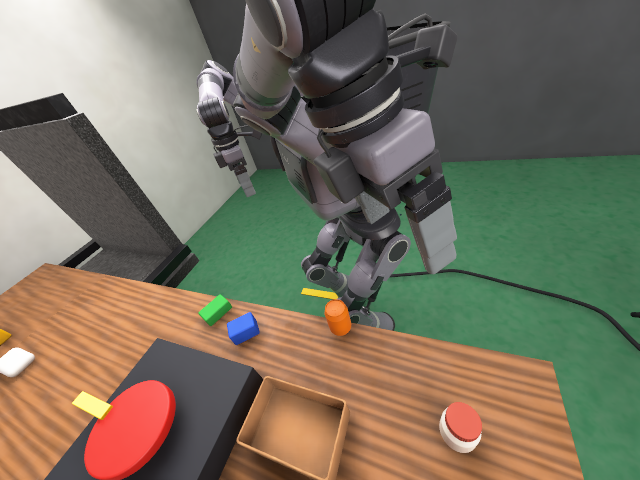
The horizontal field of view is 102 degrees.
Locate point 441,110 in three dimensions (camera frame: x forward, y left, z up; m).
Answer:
(2.315, -1.076, 1.146)

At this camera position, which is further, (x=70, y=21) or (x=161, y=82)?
(x=161, y=82)

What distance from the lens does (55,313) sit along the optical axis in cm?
94.2

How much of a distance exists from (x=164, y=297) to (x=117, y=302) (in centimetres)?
18.8

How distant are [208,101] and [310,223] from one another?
1.714 m

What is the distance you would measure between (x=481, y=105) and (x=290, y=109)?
8.059 feet

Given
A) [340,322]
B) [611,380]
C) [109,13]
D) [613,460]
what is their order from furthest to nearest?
1. [109,13]
2. [611,380]
3. [613,460]
4. [340,322]

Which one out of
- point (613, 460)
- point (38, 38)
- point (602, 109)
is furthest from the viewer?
point (602, 109)

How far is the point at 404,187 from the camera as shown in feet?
0.615

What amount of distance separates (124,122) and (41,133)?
1.099 metres

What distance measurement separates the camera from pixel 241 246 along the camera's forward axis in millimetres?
2288

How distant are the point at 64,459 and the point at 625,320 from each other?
206.2 centimetres

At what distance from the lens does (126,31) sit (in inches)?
75.64

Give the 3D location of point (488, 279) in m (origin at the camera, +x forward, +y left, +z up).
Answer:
(1.532, -0.987, -0.231)

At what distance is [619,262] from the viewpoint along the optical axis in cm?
144.8

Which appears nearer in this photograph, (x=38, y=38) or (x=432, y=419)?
(x=432, y=419)

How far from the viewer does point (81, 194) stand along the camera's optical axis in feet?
4.101

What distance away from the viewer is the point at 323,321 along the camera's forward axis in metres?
0.687

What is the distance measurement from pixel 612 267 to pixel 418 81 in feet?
5.437

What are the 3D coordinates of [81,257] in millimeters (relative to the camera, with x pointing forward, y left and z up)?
(1531, 1396, -102)

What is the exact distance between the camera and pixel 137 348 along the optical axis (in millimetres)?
750

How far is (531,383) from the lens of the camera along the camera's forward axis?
495 mm

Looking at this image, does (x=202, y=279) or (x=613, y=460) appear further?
(x=202, y=279)
